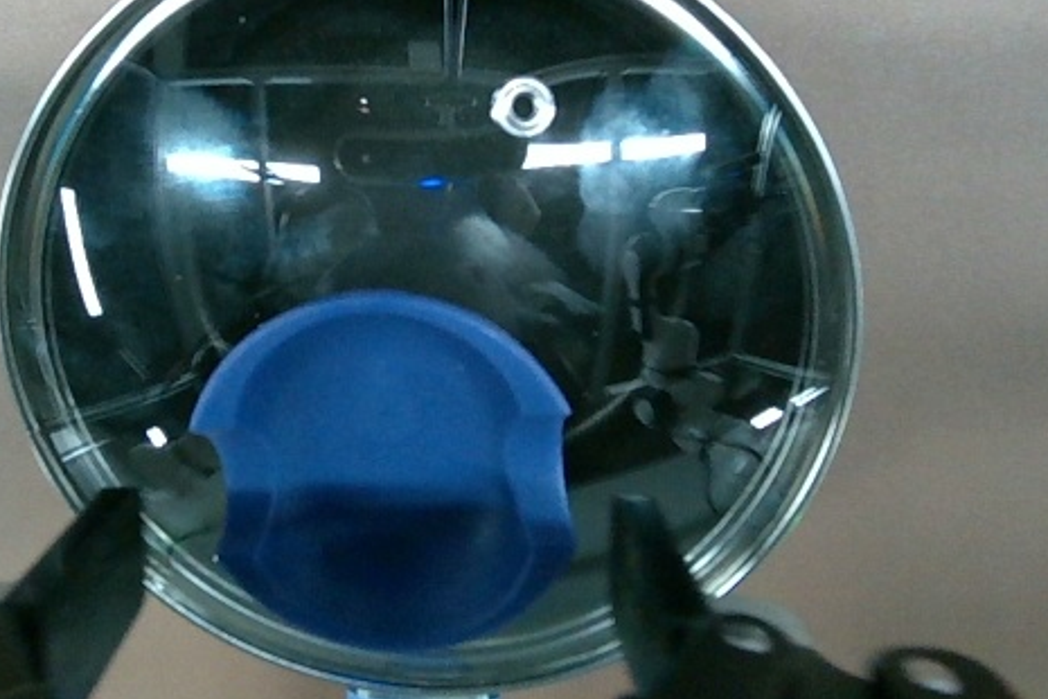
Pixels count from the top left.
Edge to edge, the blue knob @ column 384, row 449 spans 2.0 inches.
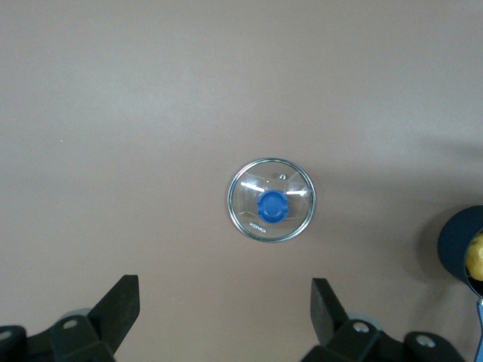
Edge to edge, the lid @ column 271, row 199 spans 6.8 inches.
